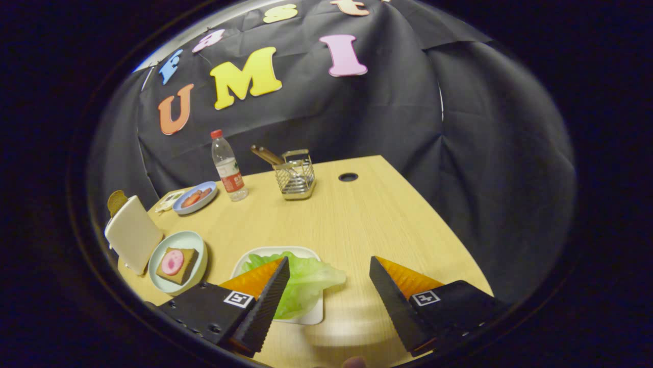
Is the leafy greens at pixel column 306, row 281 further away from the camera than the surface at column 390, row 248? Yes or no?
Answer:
No.
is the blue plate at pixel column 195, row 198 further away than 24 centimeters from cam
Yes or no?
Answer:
Yes.
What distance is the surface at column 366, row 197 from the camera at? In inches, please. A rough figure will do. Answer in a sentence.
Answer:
From the lens, the surface at column 366, row 197 is about 14 inches away.
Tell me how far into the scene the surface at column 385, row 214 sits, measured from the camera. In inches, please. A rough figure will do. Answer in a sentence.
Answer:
The surface at column 385, row 214 sits 12 inches from the camera.
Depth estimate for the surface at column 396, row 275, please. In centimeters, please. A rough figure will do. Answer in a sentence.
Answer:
From the viewpoint of this photo, the surface at column 396, row 275 is 10 centimeters away.
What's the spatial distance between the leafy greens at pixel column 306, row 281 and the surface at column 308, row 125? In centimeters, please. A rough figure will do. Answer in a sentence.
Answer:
Going straight from the leafy greens at pixel column 306, row 281 to the surface at column 308, row 125 covers 66 centimeters.
